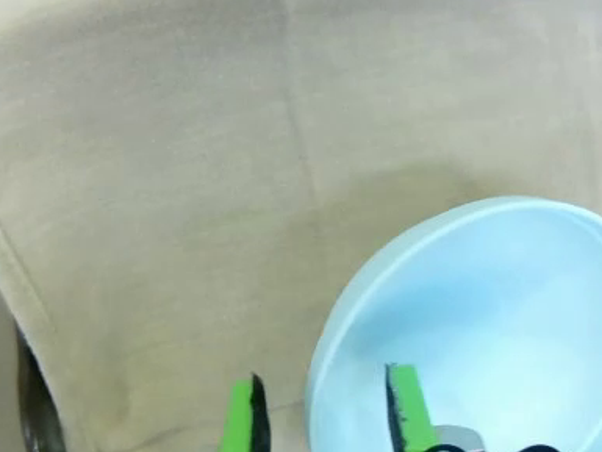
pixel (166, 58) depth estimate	0.152 m
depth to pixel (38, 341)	0.159 m
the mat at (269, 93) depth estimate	0.164 m
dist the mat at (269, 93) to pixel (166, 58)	0.032 m
